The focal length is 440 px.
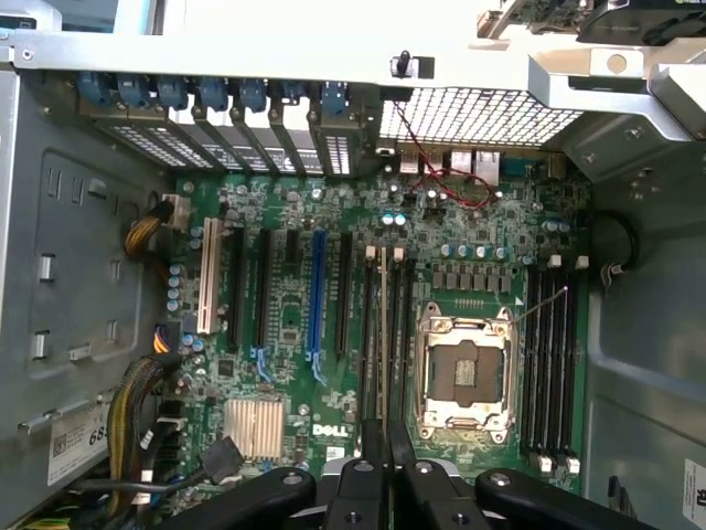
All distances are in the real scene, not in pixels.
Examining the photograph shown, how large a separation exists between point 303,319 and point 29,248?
182mm

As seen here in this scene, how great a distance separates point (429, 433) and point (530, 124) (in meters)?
0.228

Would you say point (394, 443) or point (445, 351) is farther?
point (445, 351)

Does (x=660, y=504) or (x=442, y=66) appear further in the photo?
(x=660, y=504)

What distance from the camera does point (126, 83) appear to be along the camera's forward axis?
0.214 m

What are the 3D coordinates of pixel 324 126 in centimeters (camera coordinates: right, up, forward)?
(-1.4, 7.6, 22.9)

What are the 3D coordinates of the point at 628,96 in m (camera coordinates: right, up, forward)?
(0.128, 0.081, 0.200)

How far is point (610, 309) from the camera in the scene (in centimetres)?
31.1

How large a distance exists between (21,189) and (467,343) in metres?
0.289

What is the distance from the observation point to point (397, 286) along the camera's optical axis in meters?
0.332

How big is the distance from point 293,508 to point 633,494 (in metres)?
0.273

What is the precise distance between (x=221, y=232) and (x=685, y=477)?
0.326 m

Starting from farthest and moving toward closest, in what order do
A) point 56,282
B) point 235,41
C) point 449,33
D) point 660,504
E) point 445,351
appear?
point 449,33
point 445,351
point 660,504
point 56,282
point 235,41

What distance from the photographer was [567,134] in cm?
27.0

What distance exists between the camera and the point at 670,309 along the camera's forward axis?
0.826ft

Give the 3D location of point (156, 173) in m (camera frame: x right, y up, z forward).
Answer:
(-0.146, 0.071, 0.321)

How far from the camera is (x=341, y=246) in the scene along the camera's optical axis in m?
0.328

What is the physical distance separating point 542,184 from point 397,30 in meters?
0.174

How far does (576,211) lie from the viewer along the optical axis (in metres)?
0.335

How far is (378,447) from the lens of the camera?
4.97 inches

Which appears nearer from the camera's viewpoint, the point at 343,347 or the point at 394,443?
the point at 394,443

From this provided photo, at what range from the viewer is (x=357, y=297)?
33.4cm

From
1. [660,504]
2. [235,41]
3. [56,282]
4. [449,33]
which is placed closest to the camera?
[235,41]
